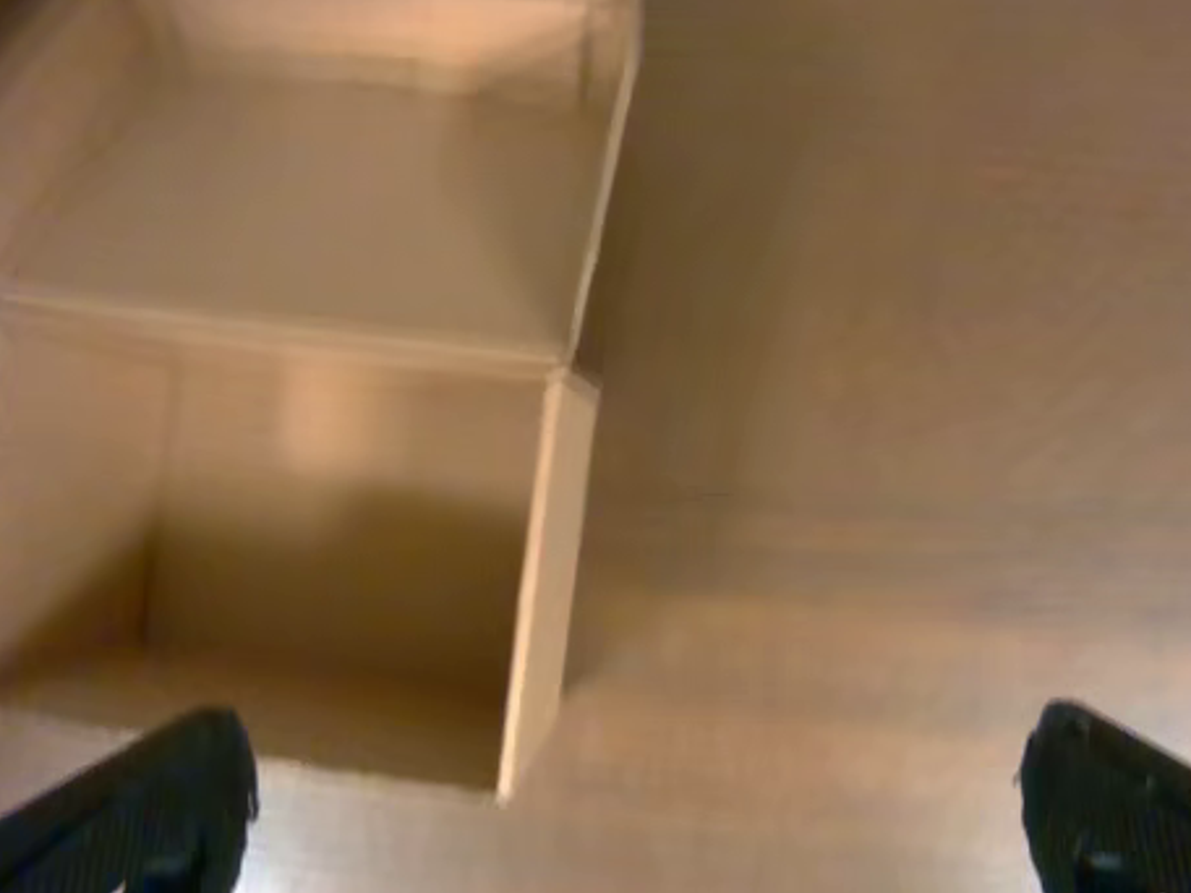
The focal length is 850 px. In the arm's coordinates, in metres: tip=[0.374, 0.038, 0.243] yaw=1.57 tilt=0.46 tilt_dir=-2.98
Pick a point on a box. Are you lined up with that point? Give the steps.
Box: at (254, 191)
Going straight down, the gripper lands at: (695, 528)
Gap right in the picture ~ -0.157 m
Gap up in the picture ~ 0.123 m
Picture right, in the arm's axes = (cos(yaw), sin(yaw)) = (cos(1.57), sin(1.57)) = (0.001, 1.000)
Picture up, in the arm's axes = (-sin(yaw), cos(yaw)) = (-1.000, 0.001)
Move = gap right * picture right + gap up * picture up = -0.157 * (0.001, 1.000) + 0.123 * (-1.000, 0.001) = (-0.123, -0.157) m
New position = tip + move = (0.374, 0.038) + (-0.123, -0.157) = (0.251, -0.119) m
Length of the move = sqrt((-0.123)**2 + (-0.157)**2) = 0.199 m
Lined up (within 0.02 m)? 0.199 >= 0.02, so no
